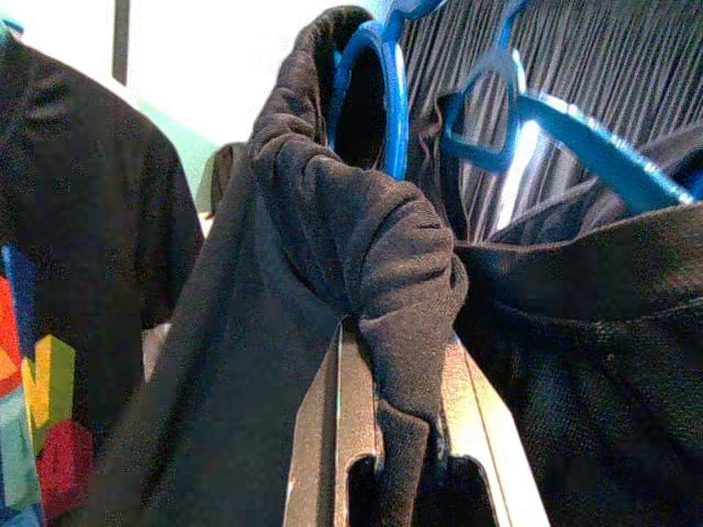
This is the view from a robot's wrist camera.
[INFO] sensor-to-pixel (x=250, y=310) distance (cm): 14
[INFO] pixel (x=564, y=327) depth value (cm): 9
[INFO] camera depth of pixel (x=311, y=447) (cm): 6
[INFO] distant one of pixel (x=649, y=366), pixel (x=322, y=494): pixel (x=649, y=366)
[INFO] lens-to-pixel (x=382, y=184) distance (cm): 9
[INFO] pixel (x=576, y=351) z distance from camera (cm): 9
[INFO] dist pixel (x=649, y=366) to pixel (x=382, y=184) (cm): 6
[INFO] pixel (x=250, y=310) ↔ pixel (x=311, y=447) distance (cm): 8
